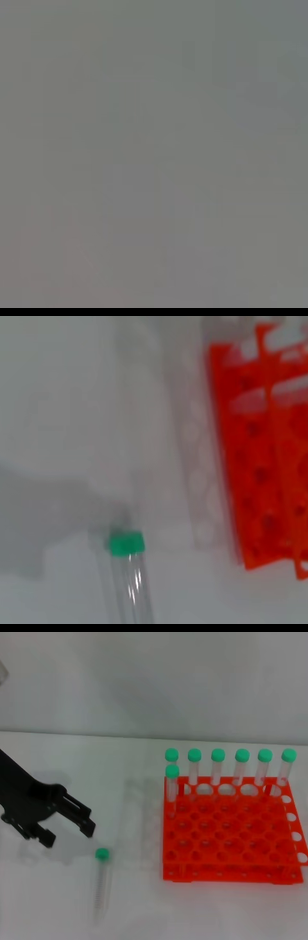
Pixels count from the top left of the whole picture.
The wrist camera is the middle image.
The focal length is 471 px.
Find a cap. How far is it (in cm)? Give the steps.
Location: (124, 543)
Edges: (108, 543), (143, 543)
Size in the image = 143 - 108 = 35 px
True size ≈ 2.1 cm
Depth = focal length × true size / size in the image = 471 × 2.1 / 35 = 28.3 cm
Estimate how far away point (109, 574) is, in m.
0.292
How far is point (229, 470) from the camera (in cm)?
34.5
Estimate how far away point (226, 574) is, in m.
0.342
